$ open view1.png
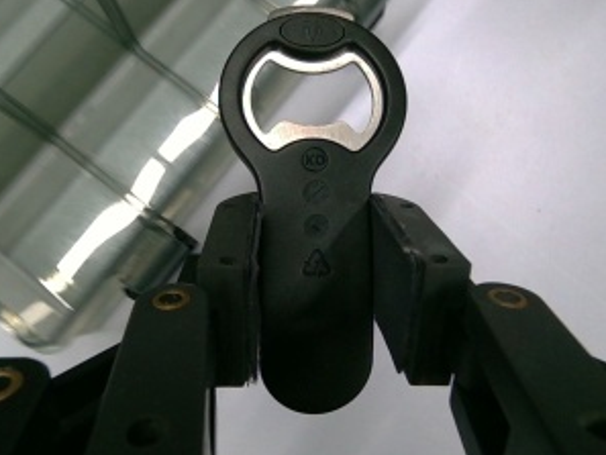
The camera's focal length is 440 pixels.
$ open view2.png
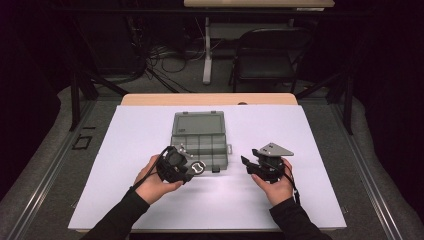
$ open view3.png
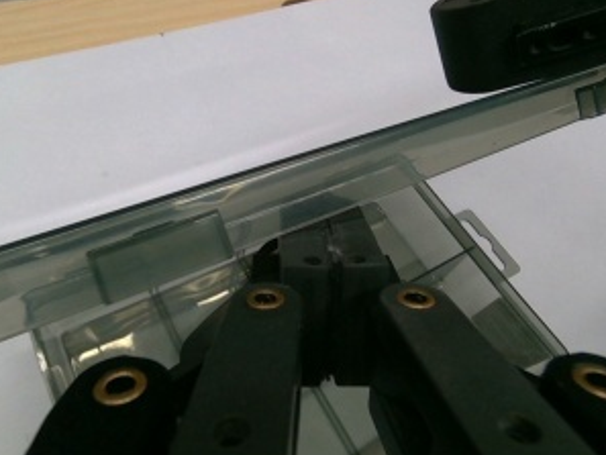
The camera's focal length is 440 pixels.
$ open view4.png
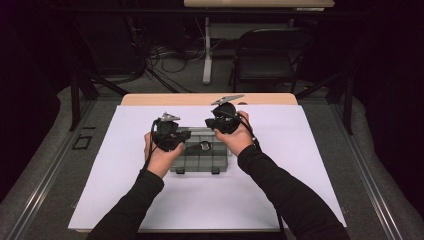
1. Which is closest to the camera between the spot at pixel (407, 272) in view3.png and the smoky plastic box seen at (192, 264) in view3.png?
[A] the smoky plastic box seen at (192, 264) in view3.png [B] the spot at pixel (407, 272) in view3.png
A
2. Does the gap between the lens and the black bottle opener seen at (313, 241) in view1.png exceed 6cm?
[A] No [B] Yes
B
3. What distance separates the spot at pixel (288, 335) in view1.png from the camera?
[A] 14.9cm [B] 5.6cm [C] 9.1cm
C
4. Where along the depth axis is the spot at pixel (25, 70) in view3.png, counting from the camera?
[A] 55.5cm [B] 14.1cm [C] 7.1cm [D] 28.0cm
D
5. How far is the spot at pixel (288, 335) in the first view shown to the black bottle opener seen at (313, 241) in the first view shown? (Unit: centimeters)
2.0cm.
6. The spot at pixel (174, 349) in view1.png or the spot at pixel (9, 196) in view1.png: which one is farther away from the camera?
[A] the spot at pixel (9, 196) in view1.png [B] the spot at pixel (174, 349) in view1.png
A
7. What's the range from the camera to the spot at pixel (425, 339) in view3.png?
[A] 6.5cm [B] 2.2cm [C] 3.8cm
A
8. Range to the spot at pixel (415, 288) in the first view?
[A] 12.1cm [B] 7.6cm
B
